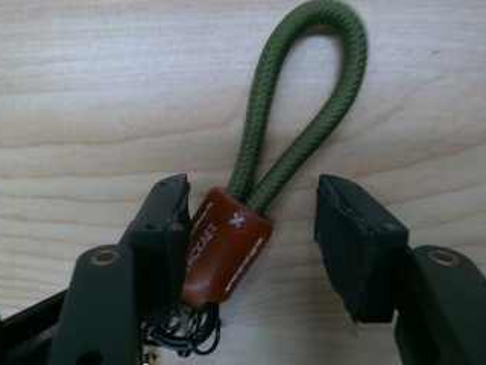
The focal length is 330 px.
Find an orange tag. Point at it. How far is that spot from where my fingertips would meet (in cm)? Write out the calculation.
Where the fingertips would meet: at (253, 201), depth ≈ 11.2 cm
Orange tag: at (231, 231), depth ≈ 10.3 cm
Ahead = object depth - fingertip depth = 10.3 - 11.2 = -0.9 cm
Right of the fingertips ≈ -0.7 cm
Down from the fingertips ≈ 0.9 cm
Straight-line distance = sqrt(ahead^2 + right^2 + down^2) = sqrt((-0.9)^2 + (-0.7)^2 + 0.9^2) = 1.5 cm
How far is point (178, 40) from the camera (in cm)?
10.9
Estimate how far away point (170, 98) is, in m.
0.113
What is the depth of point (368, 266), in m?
0.069
